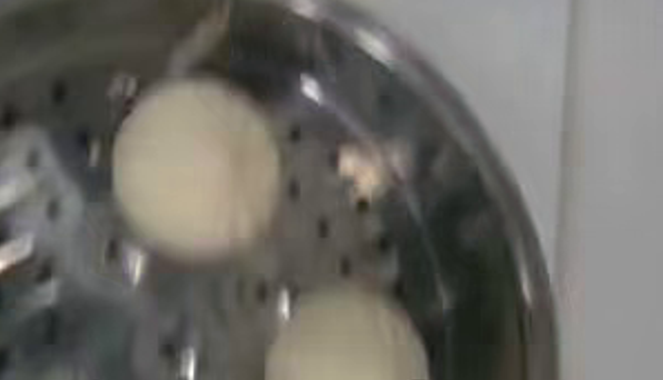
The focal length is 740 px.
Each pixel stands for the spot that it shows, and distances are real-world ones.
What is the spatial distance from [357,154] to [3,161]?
165 millimetres

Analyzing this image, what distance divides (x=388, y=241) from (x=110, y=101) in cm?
14.8

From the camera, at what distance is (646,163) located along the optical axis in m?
0.608

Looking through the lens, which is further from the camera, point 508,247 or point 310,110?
point 310,110

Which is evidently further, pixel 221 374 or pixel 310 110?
pixel 310 110

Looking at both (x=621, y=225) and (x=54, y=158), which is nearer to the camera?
(x=54, y=158)

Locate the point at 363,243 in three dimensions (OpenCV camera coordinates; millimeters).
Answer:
(14, 26, 360)

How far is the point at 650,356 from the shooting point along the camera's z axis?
570 mm

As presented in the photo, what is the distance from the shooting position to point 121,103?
33.2 cm

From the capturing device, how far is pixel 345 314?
320 millimetres

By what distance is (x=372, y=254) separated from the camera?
359mm

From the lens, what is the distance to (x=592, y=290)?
57.2 cm

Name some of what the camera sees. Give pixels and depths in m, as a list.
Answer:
- baozi (343, 367): 0.304 m

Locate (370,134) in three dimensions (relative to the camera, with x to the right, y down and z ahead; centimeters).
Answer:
(1.7, -2.6, 35.3)

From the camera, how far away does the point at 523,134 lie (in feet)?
1.958

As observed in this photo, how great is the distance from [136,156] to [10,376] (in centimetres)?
10.7

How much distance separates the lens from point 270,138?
32.4cm

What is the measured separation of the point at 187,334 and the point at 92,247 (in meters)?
0.058
